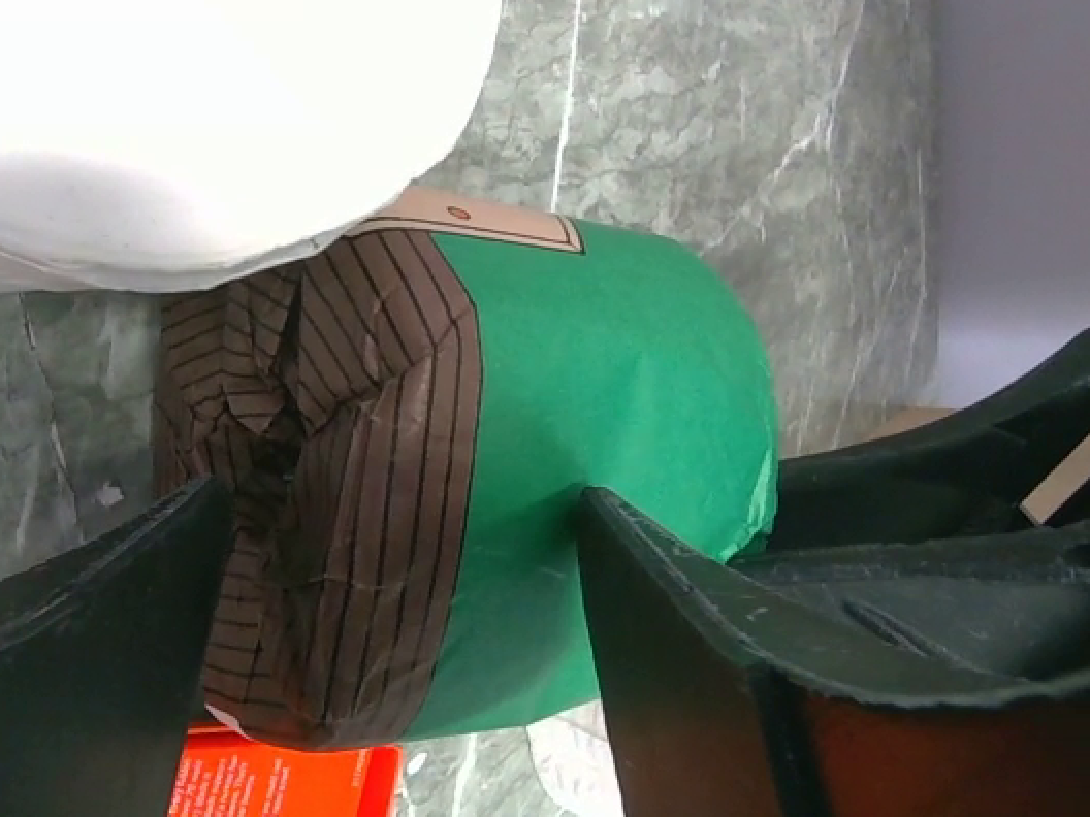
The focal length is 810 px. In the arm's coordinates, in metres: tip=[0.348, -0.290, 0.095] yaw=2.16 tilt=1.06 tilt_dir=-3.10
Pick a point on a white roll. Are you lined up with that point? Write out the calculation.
White roll: at (157, 100)
Where the gripper would land if lowered straight down: (400, 501)
Gap right in the image ≈ -0.056 m
Gap up in the image ≈ 0.054 m
Image right, in the arm's axes = (cos(yaw), sin(yaw)) = (cos(2.16), sin(2.16)) = (-0.556, 0.831)
Image up, in the arm's axes = (-sin(yaw), cos(yaw)) = (-0.831, -0.556)
Move = gap right × image right + gap up × image up = -0.056 × (-0.556, 0.831) + 0.054 × (-0.831, -0.556) = (-0.014, -0.077) m
Goal = tip + move = (0.348, -0.290) + (-0.014, -0.077) = (0.334, -0.367) m
Length of the move = √((-0.014)² + (-0.077)²) = 0.078 m
Lined up (within 0.02 m)? 0.078 ≥ 0.02, so no
